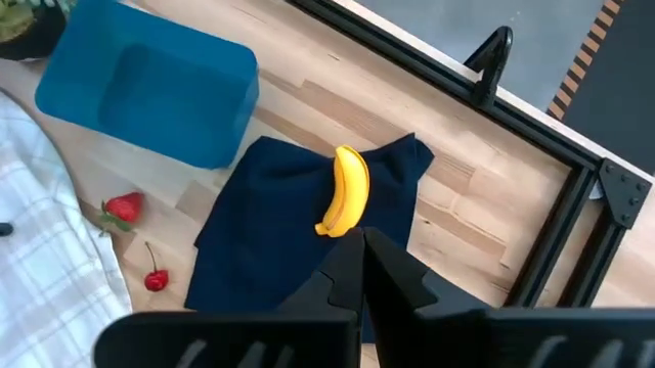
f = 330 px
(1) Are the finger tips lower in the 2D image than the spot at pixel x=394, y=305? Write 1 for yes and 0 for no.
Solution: 0
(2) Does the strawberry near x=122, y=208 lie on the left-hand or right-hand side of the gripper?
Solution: left
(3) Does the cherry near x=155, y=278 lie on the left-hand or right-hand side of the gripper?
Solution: left
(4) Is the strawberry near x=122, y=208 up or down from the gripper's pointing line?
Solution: down
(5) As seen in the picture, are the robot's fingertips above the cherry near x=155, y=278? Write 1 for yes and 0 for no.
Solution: 1
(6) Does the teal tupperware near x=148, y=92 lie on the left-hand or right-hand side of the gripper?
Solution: left
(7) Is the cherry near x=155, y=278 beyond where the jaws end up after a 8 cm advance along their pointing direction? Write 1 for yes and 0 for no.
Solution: 1
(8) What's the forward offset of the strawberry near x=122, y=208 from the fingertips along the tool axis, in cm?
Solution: 21.2 cm
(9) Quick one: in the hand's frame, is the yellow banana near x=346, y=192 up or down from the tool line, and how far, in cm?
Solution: down: 7.0 cm
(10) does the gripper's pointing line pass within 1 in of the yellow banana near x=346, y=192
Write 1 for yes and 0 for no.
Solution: 0
